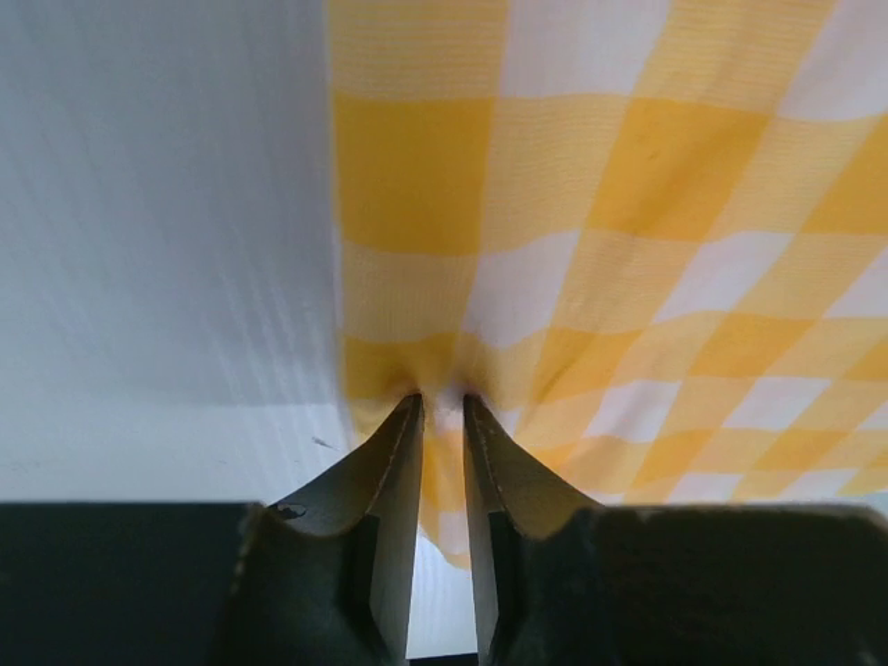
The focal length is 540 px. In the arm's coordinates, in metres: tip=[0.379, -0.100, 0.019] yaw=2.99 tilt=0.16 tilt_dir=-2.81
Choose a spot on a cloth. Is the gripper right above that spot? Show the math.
Cloth: pixel (612, 207)
Spot straight below the gripper: (434, 410)
Offset right in the picture ≈ 0.038 m
Offset up in the picture ≈ 0.060 m
Picture right, in the arm's axes = (cos(yaw), sin(yaw)) = (cos(2.99), sin(2.99)) = (-0.989, 0.151)
Picture up, in the arm's axes = (-sin(yaw), cos(yaw)) = (-0.151, -0.989)
Move = offset right * picture right + offset up * picture up = 0.038 * (-0.989, 0.151) + 0.060 * (-0.151, -0.989) = (-0.047, -0.054) m
Goal = tip + move = (0.379, -0.100) + (-0.047, -0.054) = (0.332, -0.154) m
Length of the move = sqrt((-0.047)^2 + (-0.054)^2) = 0.072 m
Lined up (within 0.02 m)? 0.072 >= 0.02, so no
